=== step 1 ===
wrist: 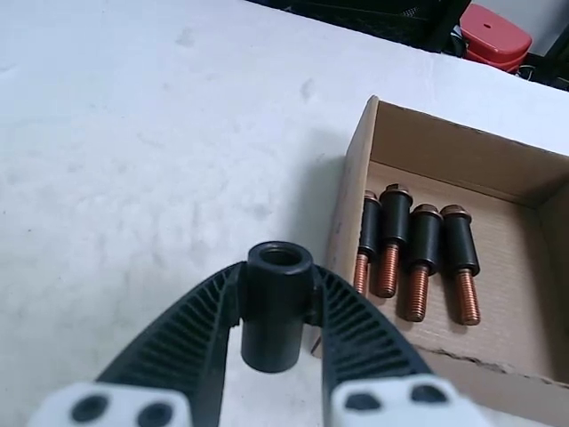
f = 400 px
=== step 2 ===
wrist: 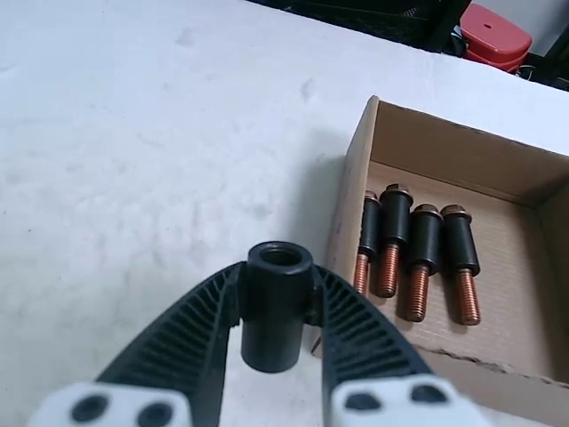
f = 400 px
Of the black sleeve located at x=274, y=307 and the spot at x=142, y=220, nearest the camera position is the black sleeve located at x=274, y=307.
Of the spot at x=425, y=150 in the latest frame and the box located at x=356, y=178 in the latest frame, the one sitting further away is the spot at x=425, y=150 in the latest frame.
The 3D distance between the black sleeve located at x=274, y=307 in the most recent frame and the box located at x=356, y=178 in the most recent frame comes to 0.10 meters.
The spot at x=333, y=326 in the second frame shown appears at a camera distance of 0.10 meters.
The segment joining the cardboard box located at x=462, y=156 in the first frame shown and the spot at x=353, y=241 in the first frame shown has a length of 0.14 meters.
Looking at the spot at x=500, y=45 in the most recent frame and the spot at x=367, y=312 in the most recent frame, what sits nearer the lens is the spot at x=367, y=312 in the most recent frame.
